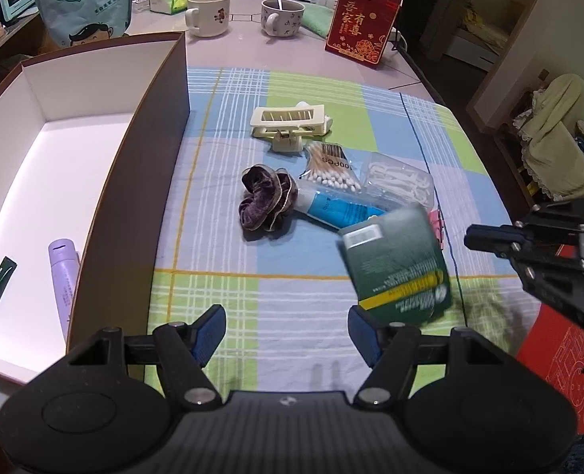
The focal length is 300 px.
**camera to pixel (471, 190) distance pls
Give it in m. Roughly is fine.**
0.37

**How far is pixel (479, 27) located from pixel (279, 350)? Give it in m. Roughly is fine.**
3.75

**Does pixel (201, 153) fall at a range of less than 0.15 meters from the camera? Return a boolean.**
False

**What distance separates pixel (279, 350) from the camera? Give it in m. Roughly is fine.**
0.24

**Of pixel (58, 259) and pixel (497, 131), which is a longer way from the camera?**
pixel (497, 131)

